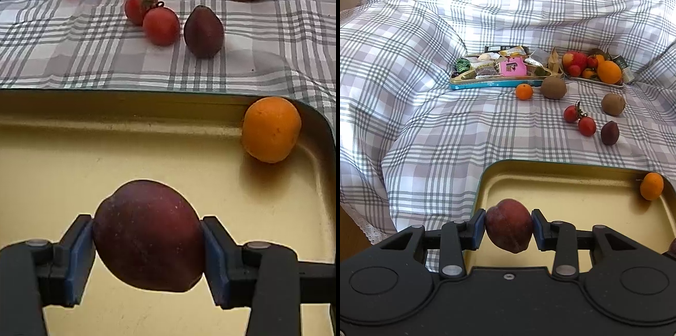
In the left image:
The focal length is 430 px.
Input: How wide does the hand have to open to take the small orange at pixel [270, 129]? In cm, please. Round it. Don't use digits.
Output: four centimetres
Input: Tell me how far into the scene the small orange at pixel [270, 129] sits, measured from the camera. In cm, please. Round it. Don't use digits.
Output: twenty-seven centimetres
